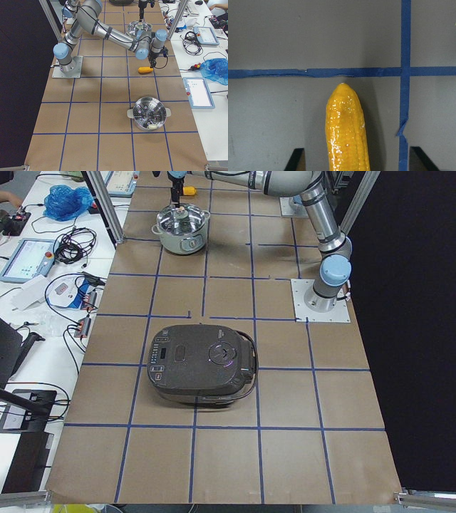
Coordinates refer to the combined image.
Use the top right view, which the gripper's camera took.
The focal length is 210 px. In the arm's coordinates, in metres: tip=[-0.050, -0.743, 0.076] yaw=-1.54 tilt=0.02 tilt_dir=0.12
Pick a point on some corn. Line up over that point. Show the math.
Corn: at (348, 139)
Where the gripper would land: (353, 140)
Offset right in the image ≈ -0.005 m
Offset up in the image ≈ 0.001 m
Image right, in the arm's axes = (cos(yaw), sin(yaw)) = (cos(-1.54), sin(-1.54)) = (0.031, -1.000)
Image up, in the arm's axes = (-sin(yaw), cos(yaw)) = (1.000, 0.031)
Move = offset right × image right + offset up × image up = -0.005 × (0.031, -1.000) + 0.001 × (1.000, 0.031) = (0.001, 0.005) m
Target = tip + move = (-0.050, -0.743) + (0.001, 0.005) = (-0.049, -0.738) m
Length of the move = √(0.001² + 0.005²) = 0.005 m
Lined up before the move (within 0.02 m)? 0.005 < 0.02, so yes
